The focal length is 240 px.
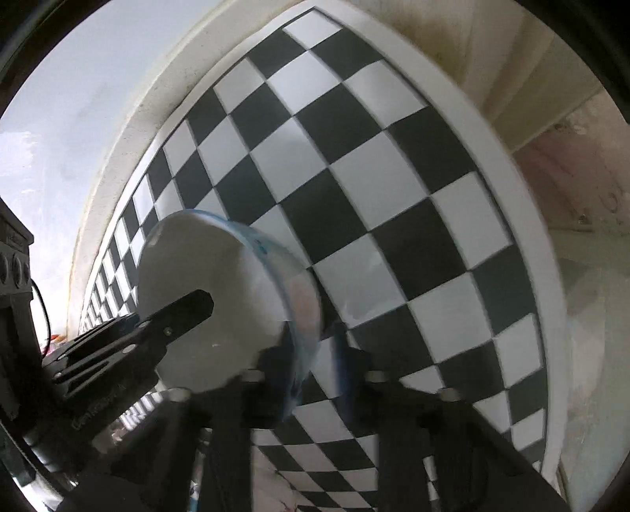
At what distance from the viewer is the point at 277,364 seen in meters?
0.08

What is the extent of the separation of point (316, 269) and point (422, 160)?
7.9cm

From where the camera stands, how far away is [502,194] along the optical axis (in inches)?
3.55

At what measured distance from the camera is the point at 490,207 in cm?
9.4

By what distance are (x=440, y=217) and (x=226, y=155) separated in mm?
135

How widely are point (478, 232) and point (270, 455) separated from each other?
0.809 feet

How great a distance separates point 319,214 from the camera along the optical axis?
5.00 inches

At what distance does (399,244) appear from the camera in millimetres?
114

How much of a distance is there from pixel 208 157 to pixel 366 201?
0.12m

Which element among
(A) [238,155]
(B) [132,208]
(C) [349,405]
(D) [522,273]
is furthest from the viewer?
(B) [132,208]

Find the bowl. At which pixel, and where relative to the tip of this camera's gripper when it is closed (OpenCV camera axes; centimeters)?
(220,284), offset (-6.6, -2.4, 2.6)

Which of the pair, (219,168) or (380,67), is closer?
(380,67)

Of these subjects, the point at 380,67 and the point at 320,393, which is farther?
the point at 320,393

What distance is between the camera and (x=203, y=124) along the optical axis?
0.15 m

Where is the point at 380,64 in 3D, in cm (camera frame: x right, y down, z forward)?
(3.5, -11.2, 10.0)

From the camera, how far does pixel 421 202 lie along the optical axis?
0.11 metres

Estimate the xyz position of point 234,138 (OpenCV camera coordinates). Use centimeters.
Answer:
(-5.5, -8.3, 14.0)

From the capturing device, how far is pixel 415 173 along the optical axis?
106 mm
